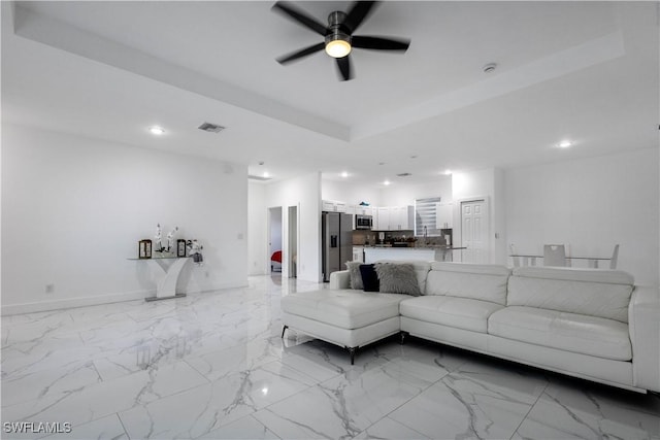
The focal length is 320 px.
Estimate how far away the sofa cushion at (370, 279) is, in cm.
373.6
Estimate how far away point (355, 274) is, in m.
3.863
